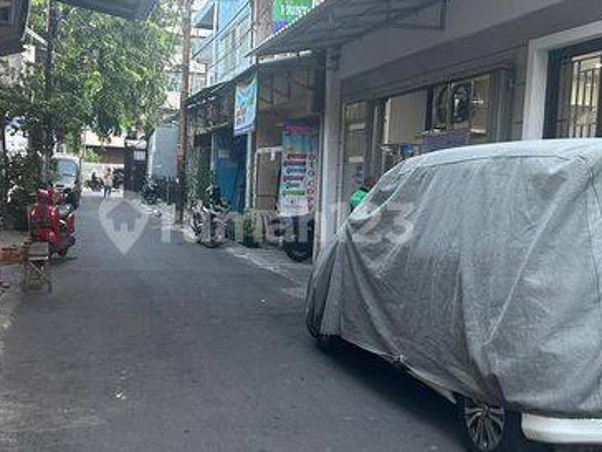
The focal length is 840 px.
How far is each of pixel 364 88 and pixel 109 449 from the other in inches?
381

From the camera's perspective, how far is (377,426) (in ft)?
18.0

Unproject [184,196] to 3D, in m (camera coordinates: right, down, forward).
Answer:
(-3.39, -0.87, 24.16)

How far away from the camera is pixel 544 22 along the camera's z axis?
8667 mm

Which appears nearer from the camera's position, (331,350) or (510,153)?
(510,153)

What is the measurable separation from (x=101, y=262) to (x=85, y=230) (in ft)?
22.2

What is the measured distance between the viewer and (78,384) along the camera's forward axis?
20.4ft

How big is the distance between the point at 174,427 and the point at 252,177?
17.4 meters

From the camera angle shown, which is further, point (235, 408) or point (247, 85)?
point (247, 85)

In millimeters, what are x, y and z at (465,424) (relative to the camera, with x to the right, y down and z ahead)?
(965, 1168, 4991)

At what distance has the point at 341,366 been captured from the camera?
7101mm

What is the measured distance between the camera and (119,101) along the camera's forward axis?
2000 centimetres

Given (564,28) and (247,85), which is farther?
(247,85)

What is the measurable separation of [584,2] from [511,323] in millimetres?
4823

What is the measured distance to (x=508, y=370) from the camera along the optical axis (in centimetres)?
430

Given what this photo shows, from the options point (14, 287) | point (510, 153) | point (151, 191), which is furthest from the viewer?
point (151, 191)

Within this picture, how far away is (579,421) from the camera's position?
13.4ft

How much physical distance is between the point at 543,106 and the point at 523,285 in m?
4.92

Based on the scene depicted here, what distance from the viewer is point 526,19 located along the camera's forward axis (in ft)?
29.4

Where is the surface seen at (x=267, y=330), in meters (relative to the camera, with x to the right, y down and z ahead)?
(-0.35, 1.08, 8.64)

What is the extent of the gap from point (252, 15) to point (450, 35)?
13.3 meters

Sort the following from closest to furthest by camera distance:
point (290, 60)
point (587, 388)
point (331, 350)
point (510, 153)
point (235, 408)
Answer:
point (587, 388) → point (510, 153) → point (235, 408) → point (331, 350) → point (290, 60)

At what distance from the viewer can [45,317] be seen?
8.87 m
